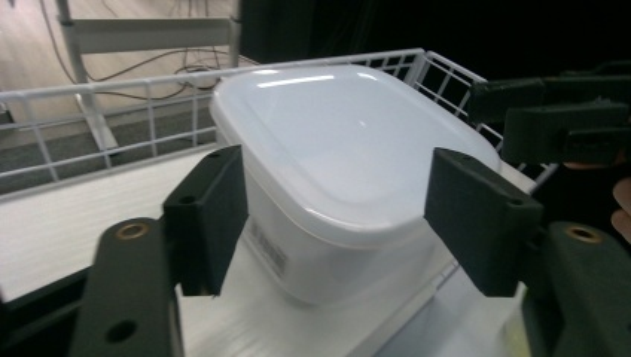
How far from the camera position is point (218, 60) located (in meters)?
2.093

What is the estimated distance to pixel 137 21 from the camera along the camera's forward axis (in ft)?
4.325

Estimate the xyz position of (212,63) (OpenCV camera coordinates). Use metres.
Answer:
(-0.661, -0.738, 2.054)

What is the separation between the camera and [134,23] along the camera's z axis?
51.89 inches

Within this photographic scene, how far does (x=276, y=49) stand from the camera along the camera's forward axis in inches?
61.56

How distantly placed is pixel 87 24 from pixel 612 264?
1.646m

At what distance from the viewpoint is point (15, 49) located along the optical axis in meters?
1.587

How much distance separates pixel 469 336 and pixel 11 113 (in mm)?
1739

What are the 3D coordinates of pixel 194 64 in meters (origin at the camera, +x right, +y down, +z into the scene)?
(-0.752, -0.707, 1.992)

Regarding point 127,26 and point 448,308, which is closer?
point 448,308

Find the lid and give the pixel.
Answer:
[350, 140]

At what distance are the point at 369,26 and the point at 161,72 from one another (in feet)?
4.434

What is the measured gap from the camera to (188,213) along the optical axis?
0.075 m

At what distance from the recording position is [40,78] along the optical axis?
149.2cm

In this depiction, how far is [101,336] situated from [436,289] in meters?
0.426

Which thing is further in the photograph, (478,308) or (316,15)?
(316,15)

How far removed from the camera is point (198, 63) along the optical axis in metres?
2.013
